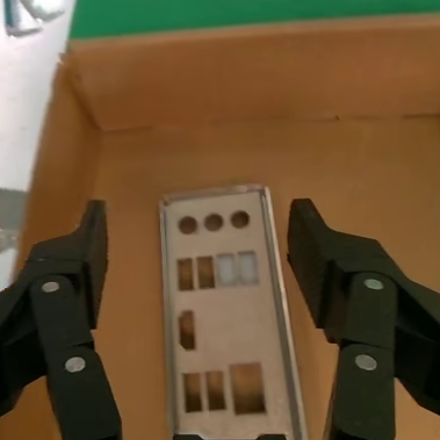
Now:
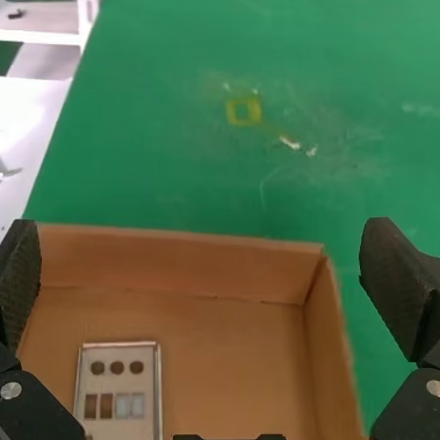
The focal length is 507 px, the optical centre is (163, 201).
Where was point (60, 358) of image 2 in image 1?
[138, 216]
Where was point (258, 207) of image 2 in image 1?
out of view
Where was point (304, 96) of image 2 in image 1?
out of view
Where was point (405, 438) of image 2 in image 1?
on the gripper
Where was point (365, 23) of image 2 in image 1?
out of view
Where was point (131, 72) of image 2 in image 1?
out of view
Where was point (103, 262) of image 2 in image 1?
[178, 86]
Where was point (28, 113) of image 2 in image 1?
out of view
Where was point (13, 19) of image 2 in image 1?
out of view
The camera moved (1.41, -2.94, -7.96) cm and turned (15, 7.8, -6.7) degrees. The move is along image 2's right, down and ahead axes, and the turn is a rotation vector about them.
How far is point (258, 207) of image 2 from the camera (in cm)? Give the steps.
Match in image 1: out of view, so can't triangulate
Depth by eye ≈ 37.2 cm
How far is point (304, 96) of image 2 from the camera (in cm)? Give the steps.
Match in image 1: out of view, so can't triangulate
Depth by eye ≈ 46.6 cm
